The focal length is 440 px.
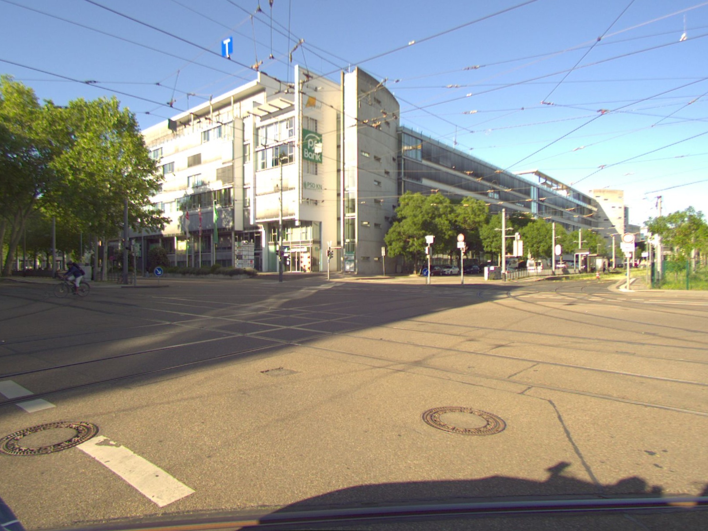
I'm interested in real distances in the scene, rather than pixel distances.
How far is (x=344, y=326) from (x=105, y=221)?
31564mm

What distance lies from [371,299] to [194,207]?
58.3 meters

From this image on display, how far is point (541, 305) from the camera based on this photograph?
15.9 m

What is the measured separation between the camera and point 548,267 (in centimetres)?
5461

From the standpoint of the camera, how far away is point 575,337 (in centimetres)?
914

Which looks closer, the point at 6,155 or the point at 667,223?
the point at 667,223

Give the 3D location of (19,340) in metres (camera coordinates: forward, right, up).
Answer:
(8.21, -6.53, -1.41)

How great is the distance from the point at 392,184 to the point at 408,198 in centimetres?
671

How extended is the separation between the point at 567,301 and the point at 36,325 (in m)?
17.4

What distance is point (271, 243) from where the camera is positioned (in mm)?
60538

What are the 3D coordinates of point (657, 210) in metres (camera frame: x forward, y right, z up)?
(35.29, 23.06, 4.05)

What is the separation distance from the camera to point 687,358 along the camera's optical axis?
7.22 meters

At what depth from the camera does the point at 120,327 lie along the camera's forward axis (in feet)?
33.5

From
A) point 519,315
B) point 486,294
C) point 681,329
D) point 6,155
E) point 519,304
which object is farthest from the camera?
point 6,155

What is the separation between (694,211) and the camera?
30190mm

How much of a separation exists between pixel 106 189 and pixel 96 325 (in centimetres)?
3173

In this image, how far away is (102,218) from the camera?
3486 cm

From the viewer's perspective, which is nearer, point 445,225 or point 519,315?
point 519,315

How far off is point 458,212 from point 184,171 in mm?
44132

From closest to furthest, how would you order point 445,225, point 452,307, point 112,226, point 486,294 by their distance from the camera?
point 452,307, point 486,294, point 112,226, point 445,225

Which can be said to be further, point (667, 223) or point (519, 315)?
point (667, 223)

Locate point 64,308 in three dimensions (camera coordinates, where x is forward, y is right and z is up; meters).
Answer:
(14.47, -9.87, -1.42)

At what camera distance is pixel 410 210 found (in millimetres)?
53933
